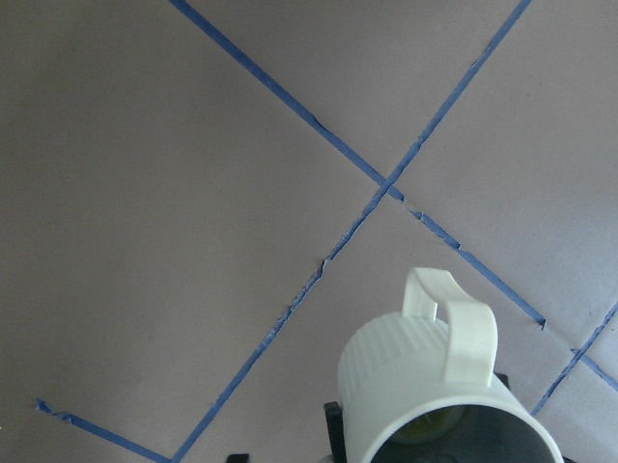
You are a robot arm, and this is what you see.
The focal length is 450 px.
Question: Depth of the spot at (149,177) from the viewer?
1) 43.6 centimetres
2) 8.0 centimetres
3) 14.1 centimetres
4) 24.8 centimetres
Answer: 1

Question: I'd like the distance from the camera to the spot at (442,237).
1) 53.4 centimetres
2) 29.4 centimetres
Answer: 1

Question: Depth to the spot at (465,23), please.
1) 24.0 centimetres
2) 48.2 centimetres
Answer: 2

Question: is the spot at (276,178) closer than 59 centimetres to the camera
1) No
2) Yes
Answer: 2

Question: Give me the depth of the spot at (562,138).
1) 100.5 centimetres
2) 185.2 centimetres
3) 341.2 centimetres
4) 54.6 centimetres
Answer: 4

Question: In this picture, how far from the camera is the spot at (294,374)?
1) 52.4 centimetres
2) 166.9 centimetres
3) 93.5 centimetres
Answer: 1

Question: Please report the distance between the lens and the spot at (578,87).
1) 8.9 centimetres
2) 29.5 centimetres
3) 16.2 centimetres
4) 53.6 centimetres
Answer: 4

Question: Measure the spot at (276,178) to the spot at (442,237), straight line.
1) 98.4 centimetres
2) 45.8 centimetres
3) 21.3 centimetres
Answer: 3

